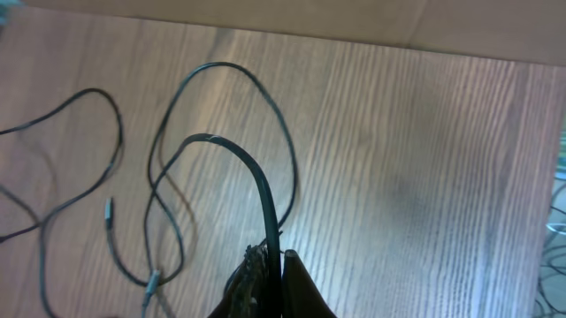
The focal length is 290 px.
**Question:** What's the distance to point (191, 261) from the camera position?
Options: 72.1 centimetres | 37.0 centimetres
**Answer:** 37.0 centimetres

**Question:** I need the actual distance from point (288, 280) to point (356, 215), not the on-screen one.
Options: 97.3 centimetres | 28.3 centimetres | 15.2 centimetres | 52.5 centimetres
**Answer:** 28.3 centimetres

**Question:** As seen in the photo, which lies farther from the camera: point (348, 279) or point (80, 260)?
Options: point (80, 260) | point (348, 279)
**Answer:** point (80, 260)

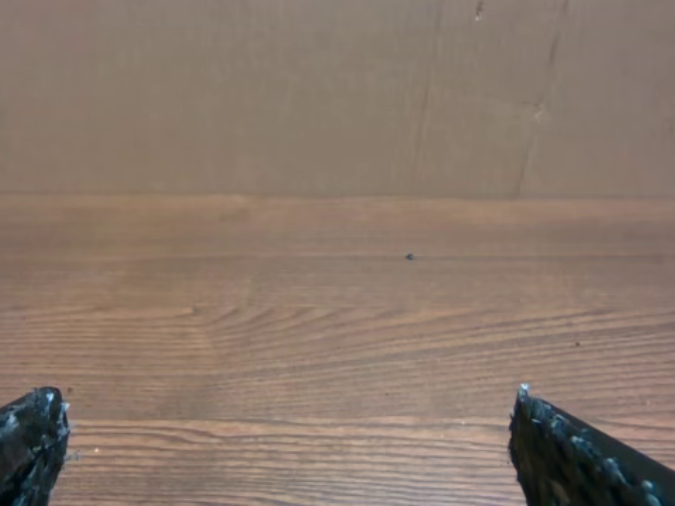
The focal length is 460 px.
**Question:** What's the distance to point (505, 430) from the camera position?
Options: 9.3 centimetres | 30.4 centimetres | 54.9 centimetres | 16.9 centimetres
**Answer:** 30.4 centimetres

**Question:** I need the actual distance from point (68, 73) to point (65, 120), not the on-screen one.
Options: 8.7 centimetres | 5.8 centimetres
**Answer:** 5.8 centimetres

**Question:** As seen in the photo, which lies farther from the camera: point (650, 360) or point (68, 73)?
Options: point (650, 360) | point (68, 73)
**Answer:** point (68, 73)

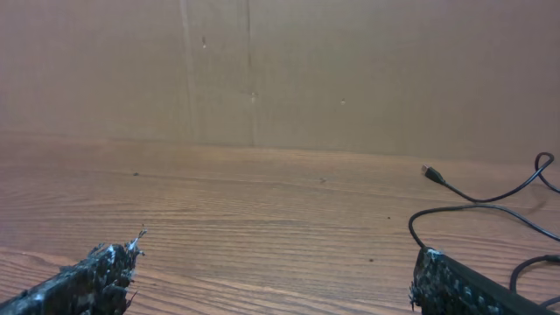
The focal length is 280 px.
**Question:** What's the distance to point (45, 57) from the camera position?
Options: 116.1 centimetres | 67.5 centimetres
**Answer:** 67.5 centimetres

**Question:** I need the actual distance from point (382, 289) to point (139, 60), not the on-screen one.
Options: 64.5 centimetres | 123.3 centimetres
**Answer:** 64.5 centimetres

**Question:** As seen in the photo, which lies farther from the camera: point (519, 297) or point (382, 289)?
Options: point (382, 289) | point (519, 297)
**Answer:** point (382, 289)

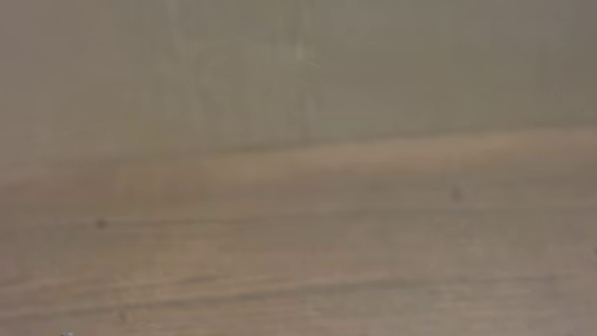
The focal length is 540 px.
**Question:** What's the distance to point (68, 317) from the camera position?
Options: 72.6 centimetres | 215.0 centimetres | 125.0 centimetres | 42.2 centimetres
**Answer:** 42.2 centimetres

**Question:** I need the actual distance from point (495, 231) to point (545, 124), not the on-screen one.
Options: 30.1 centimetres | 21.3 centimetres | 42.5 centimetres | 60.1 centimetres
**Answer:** 21.3 centimetres

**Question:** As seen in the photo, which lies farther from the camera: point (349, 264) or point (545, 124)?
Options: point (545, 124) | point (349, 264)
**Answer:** point (545, 124)

